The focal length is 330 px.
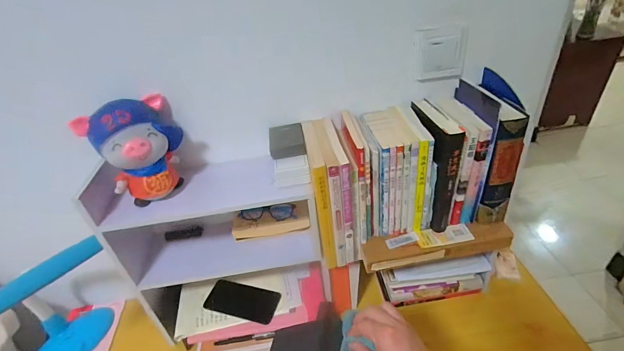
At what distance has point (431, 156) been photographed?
0.563m

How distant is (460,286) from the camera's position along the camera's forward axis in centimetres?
76.9

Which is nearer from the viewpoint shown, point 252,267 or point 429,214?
point 429,214

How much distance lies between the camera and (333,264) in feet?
2.122

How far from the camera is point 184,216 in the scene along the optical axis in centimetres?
62.4

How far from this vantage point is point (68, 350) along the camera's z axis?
0.793 metres

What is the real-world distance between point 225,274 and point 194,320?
115mm

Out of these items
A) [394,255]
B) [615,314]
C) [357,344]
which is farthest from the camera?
[615,314]

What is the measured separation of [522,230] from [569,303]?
1.436 ft

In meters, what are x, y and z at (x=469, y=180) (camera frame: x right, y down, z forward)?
(0.288, 0.008, 0.604)

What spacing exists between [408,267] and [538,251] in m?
1.533

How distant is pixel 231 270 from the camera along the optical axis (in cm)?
70.5

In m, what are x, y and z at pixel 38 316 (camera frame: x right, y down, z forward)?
(-0.624, 0.320, 0.755)

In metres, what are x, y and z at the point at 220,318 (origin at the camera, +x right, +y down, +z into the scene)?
(-0.193, 0.302, 0.698)

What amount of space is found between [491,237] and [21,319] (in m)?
1.016

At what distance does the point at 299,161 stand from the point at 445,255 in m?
0.333

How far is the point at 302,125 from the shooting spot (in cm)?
64.7

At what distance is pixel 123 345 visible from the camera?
0.766m

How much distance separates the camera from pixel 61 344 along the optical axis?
0.800 metres

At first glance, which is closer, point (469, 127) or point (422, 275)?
point (469, 127)

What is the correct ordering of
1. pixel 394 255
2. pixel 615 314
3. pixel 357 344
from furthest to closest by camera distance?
pixel 615 314, pixel 394 255, pixel 357 344

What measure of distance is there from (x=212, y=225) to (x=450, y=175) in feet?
1.691

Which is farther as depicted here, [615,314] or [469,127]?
[615,314]
